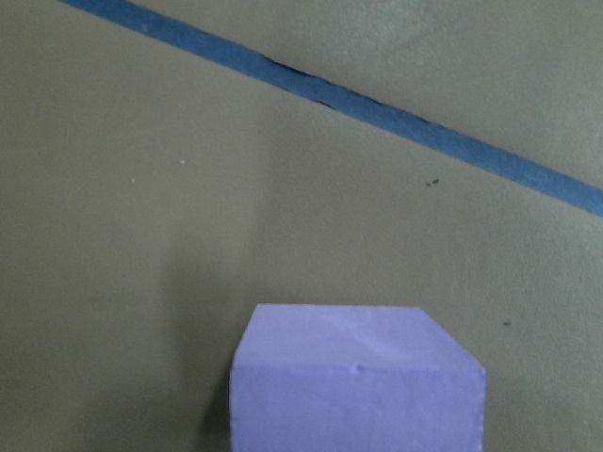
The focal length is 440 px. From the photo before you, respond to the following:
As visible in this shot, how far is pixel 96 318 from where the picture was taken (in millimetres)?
180

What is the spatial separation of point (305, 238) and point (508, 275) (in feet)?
0.29

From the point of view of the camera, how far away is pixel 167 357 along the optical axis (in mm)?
180

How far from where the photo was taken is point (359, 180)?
18.4 cm

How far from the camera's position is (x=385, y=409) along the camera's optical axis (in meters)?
0.11

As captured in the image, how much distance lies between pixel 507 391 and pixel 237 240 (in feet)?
0.43

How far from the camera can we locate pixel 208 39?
0.18 m

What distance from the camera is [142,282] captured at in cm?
18.1

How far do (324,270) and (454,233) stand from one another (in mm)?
57

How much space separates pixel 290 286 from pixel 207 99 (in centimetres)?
8.6

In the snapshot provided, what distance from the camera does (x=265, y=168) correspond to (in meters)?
0.18

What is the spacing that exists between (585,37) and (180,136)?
0.587 feet

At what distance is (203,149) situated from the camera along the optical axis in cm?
18.3

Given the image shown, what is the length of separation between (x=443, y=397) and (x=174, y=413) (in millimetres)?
119

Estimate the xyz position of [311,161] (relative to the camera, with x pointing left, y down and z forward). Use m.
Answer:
(-0.004, -0.027, 0.183)

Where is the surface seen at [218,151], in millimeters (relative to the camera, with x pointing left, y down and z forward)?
(35, -31, 183)

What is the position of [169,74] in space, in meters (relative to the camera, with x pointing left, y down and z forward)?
(0.056, -0.063, 0.182)

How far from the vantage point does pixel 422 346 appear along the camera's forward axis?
12.1cm
